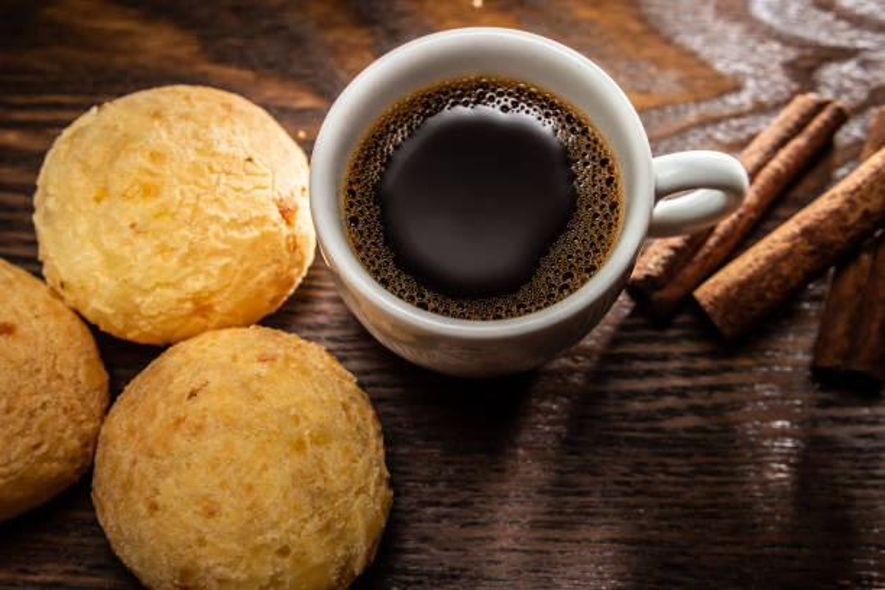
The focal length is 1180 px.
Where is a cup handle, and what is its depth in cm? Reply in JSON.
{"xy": [699, 203], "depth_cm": 23.3}
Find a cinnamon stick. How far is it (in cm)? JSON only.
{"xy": [749, 208], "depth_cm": 27.8}
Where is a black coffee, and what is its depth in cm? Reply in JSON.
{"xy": [483, 198], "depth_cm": 24.5}
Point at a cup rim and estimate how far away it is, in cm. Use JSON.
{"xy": [443, 323], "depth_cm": 21.7}
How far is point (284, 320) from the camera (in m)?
0.28
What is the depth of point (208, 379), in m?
0.25
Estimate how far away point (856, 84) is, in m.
0.29
